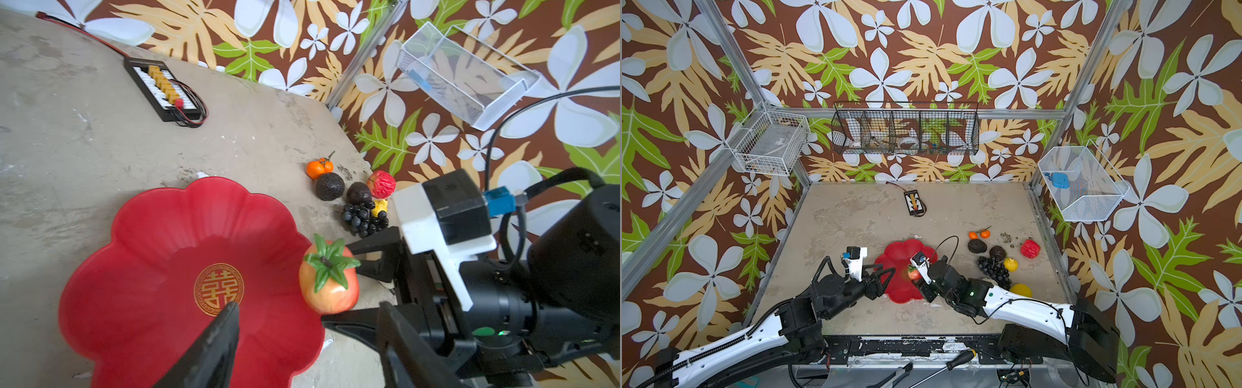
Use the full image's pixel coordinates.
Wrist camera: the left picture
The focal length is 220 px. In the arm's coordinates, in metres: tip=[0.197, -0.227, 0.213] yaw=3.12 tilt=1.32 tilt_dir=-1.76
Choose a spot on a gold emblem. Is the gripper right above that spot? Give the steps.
Gold emblem: at (219, 288)
Where the gripper would land: (194, 385)
Error right in the image ≈ -0.002 m
Error up in the image ≈ 0.087 m
Image right, in the arm's axes = (cos(yaw), sin(yaw)) = (cos(3.12), sin(3.12)) = (-1.000, 0.022)
Image up, in the arm's axes = (-sin(yaw), cos(yaw)) = (-0.022, -1.000)
Move = error right * image right + error up * image up = -0.002 * (-1.000, 0.022) + 0.087 * (-0.022, -1.000) = (0.000, -0.087) m
Target = tip + move = (0.197, -0.227) + (0.000, -0.087) = (0.197, -0.314) m
Distance to move = sqrt(0.000^2 + (-0.087)^2) = 0.087 m
Lined up (within 0.02 m)? 0.087 >= 0.02, so no
